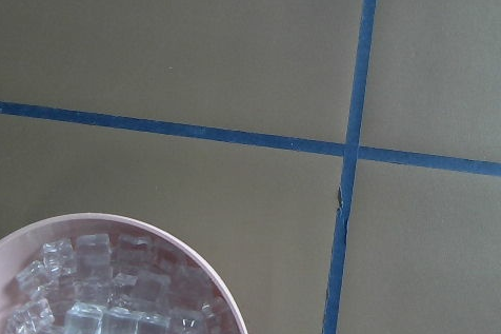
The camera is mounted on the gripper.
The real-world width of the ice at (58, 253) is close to 2.2 cm.
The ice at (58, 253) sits 33.3 cm from the camera.
